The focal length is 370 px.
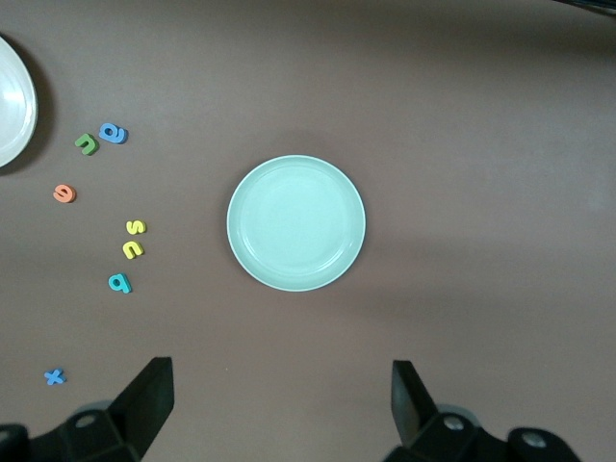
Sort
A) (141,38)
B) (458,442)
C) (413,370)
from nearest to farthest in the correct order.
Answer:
1. (458,442)
2. (413,370)
3. (141,38)

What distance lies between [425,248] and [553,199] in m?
0.209

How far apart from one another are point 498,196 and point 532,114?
0.129 m

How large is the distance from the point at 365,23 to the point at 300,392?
0.569 m

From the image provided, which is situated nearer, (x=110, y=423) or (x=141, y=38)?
(x=110, y=423)

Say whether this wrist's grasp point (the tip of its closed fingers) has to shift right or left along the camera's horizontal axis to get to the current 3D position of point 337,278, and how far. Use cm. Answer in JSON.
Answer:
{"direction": "right", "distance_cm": 5.2}

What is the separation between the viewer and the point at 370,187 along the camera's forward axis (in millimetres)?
554

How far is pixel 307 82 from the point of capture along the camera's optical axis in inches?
20.69

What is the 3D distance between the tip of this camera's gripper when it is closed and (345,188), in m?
0.397

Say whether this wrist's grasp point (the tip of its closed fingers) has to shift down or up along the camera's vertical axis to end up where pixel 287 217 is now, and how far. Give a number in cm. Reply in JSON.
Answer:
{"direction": "up", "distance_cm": 8.3}

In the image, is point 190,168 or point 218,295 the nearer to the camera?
point 190,168

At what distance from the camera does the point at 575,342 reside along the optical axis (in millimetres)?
609

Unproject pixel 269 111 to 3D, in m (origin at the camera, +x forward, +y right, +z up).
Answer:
(0.531, -0.059, 0.173)

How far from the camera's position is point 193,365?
597 mm

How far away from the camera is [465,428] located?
3.98 inches

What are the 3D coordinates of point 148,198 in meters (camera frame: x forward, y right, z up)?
(0.548, -0.239, 0.050)

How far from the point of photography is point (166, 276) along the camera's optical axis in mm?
570

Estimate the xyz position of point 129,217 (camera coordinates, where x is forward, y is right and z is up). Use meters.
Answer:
(0.552, -0.269, 0.023)

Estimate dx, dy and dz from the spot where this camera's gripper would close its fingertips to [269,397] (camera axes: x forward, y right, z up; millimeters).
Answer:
(446, -56, -213)

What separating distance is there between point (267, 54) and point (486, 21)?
12.26 inches

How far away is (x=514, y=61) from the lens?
52.8 cm

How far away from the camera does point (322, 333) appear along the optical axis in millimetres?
593

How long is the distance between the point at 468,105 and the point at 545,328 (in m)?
0.381

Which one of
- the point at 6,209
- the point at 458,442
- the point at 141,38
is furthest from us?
the point at 6,209

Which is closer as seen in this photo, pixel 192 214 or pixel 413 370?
pixel 413 370

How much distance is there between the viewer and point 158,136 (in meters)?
0.532

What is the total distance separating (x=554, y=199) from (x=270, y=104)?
452mm
